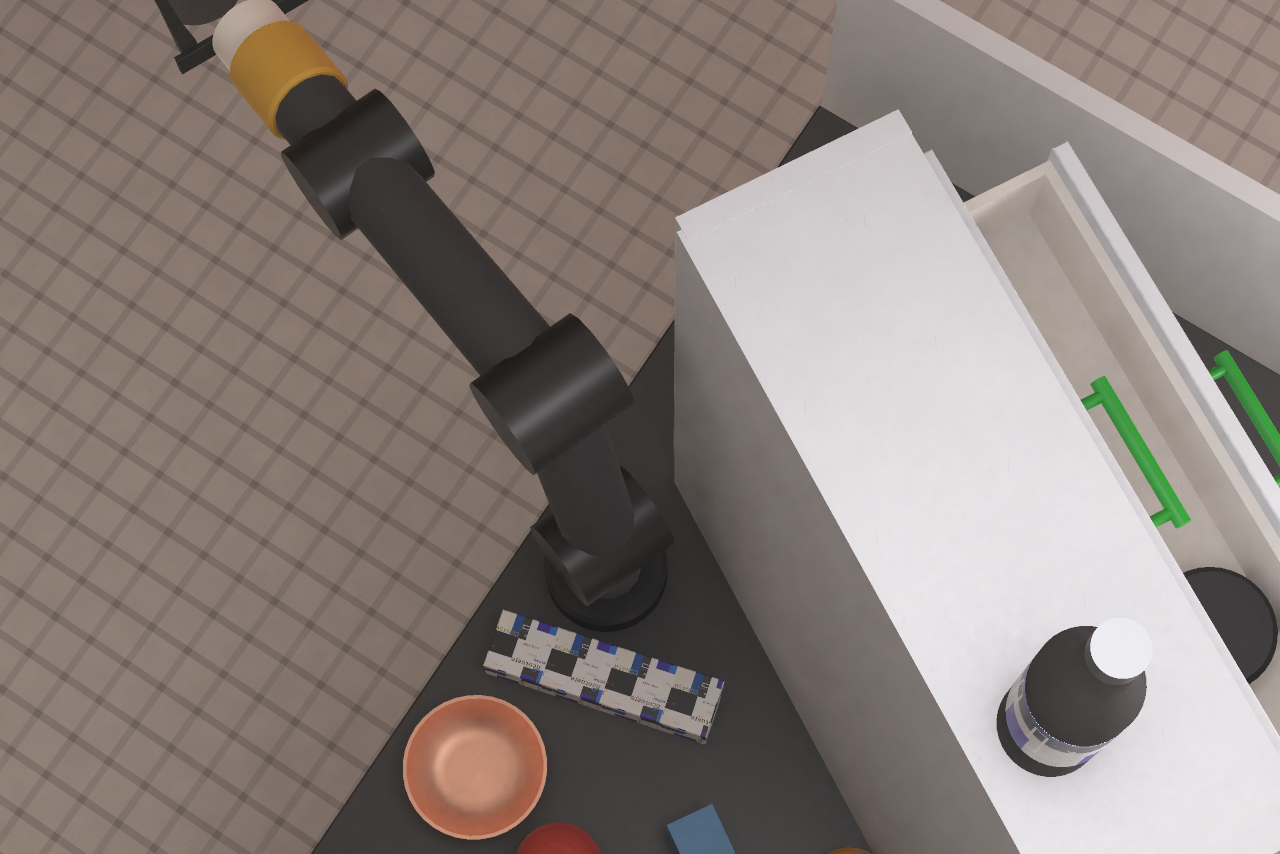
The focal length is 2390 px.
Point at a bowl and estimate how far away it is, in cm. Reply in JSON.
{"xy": [474, 767], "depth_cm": 196.4}
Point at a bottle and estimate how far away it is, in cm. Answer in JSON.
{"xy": [1075, 696], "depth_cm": 120.8}
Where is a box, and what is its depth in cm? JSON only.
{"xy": [604, 677], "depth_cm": 194.9}
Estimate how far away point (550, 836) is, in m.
1.892
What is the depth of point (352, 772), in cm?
267.7
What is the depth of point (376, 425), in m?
2.790
